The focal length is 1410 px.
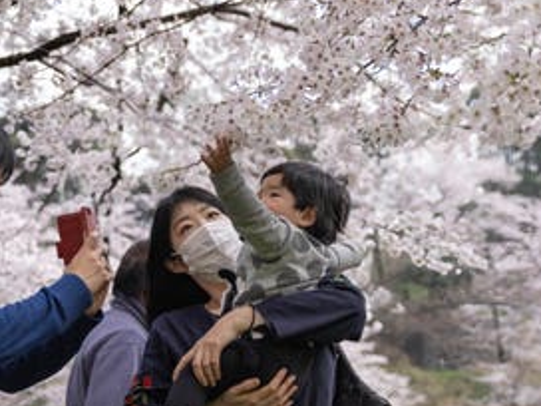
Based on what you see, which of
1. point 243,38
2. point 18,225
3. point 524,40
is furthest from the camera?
point 18,225

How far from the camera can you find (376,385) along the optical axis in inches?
676

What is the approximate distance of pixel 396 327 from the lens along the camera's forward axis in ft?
74.1

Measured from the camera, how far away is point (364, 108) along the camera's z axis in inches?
223

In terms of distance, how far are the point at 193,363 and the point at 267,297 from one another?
0.25 metres

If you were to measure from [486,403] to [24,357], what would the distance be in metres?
19.4

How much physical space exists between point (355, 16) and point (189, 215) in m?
1.53

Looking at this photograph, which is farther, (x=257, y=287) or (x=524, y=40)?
(x=524, y=40)

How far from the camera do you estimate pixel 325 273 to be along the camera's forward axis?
3.15m

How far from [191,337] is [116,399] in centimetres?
40

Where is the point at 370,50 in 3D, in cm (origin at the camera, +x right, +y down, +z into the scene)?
(33, -50, 460)

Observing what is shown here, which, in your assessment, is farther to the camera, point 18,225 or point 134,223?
point 134,223

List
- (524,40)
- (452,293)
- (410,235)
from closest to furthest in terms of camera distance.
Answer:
(524,40), (410,235), (452,293)

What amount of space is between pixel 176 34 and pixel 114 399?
3501 millimetres

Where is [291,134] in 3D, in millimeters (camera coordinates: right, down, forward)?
(87, -286, 5880)

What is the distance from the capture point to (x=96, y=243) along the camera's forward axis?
2662 millimetres

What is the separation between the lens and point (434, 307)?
22.7 meters

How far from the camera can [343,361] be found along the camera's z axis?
332cm

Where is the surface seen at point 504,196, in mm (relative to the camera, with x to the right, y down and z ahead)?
(4049, -125, 24766)

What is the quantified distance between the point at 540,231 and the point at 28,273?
13.4m

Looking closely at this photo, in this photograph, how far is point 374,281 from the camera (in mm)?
21718

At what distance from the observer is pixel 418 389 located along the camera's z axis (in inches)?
841

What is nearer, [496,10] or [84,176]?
[496,10]
